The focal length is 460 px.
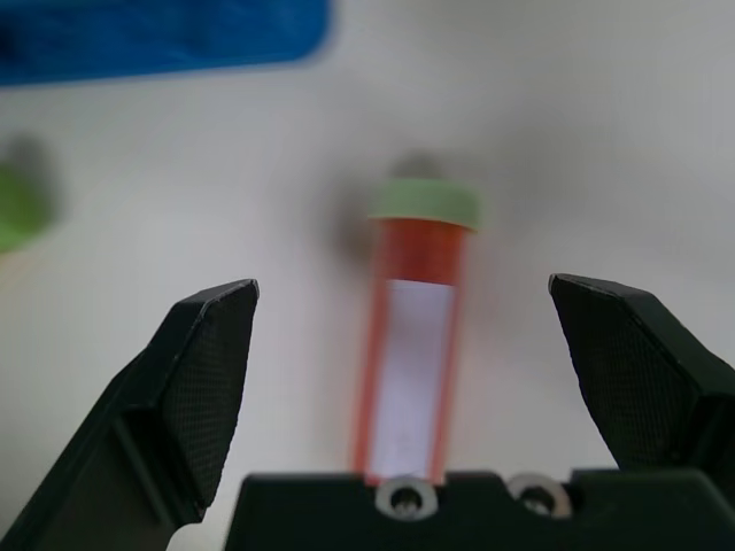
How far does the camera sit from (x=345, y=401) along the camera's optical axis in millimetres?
149

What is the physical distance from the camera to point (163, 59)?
0.532ft

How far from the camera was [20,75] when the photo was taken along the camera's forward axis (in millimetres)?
166

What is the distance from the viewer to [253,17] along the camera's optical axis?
15.6 centimetres

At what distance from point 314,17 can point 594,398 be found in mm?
147

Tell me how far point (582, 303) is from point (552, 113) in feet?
0.288

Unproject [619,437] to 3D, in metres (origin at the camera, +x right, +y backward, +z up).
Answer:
(0.045, -0.078, -0.028)

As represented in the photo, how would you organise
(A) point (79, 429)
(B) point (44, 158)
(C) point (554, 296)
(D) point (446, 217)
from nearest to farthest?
1. (A) point (79, 429)
2. (C) point (554, 296)
3. (D) point (446, 217)
4. (B) point (44, 158)

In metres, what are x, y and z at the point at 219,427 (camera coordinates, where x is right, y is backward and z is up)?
(-0.025, -0.078, -0.026)

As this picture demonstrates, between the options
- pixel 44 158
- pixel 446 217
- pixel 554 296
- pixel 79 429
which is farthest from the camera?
pixel 44 158

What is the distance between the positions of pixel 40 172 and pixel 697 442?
203 millimetres

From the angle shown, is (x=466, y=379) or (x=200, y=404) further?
(x=466, y=379)

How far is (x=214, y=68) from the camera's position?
16.2cm

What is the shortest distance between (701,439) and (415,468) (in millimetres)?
82

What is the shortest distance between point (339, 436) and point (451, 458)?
3.6 centimetres

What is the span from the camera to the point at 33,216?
0.163 metres

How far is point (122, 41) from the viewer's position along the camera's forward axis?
161 millimetres

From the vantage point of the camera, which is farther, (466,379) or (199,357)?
(466,379)

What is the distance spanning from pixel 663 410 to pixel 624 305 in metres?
0.018

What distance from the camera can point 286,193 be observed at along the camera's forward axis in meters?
0.158

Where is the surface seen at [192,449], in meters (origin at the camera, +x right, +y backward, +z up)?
(-0.026, -0.068, -0.026)

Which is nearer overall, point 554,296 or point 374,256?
point 554,296

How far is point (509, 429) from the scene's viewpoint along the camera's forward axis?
140 mm
